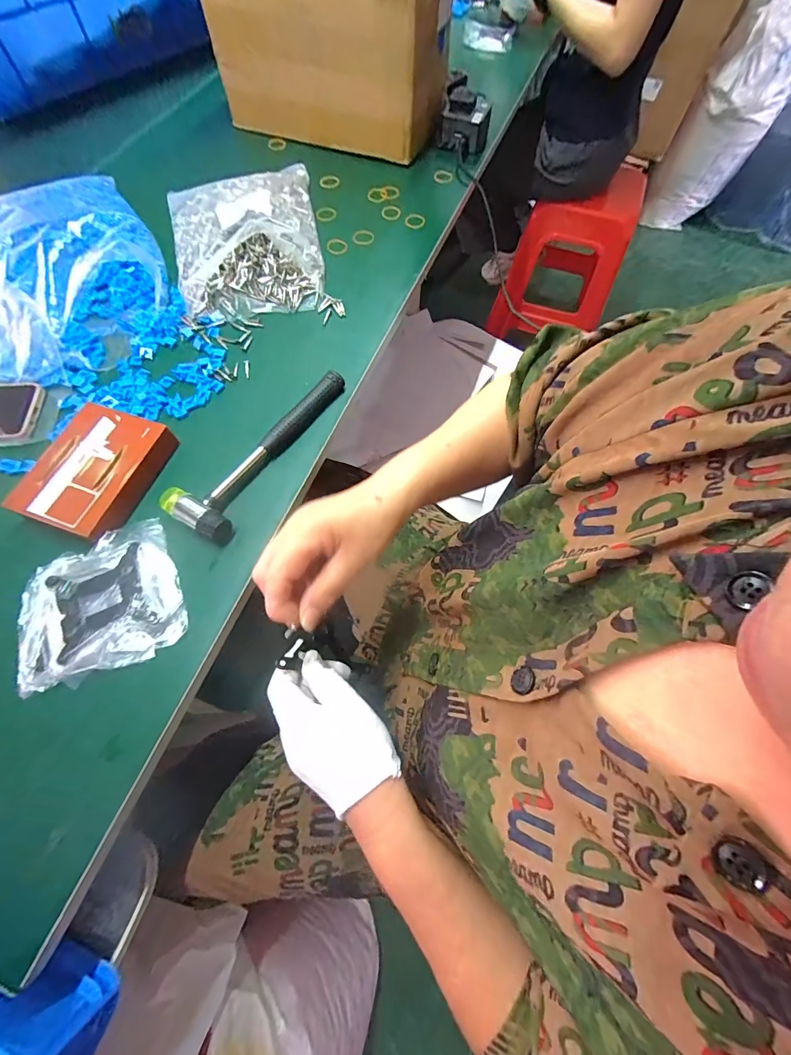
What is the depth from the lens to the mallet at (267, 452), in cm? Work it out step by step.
Edges: (332, 371), (204, 539)
Real size parallel to the image plane: about 23.6 cm
Size in the image = sqrt((332 - 204)^2 + (539 - 371)^2) = 211 px
Focal length: about 400 px
Depth = focal length * real size / size in the image = 400 * 23.6 / 211 = 44.7 cm
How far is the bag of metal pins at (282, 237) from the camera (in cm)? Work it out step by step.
Edges: (176, 262), (318, 236)
Real size parallel to the image plane: about 20.9 cm
Size in the image = sqrt((318 - 176)^2 + (262 - 236)^2) = 144 px
Depth = focal length * real size / size in the image = 400 * 20.9 / 144 = 58.1 cm
